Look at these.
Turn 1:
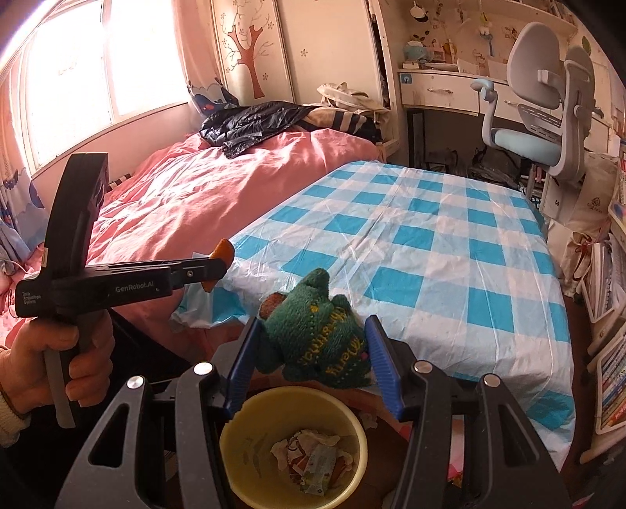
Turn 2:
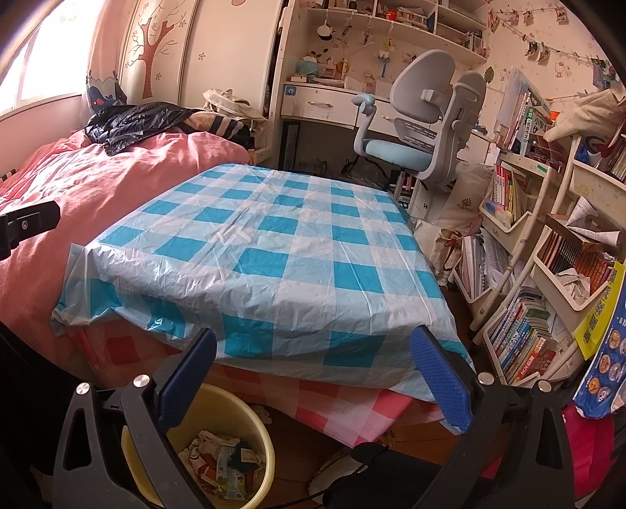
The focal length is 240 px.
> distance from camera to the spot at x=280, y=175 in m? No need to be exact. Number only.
0.59
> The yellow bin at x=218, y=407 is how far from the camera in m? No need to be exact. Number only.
0.32
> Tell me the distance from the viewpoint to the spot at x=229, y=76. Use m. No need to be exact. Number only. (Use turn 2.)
0.98
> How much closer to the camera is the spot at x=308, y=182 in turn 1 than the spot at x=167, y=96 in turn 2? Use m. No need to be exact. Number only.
0.47
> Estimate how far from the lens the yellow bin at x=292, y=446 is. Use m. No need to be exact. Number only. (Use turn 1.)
0.42
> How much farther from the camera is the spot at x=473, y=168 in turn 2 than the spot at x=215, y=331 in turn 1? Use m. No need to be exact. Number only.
0.42
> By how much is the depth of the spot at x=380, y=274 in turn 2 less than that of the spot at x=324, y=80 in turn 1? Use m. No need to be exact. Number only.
0.80
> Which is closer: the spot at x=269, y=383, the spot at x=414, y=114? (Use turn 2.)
spot at x=269, y=383
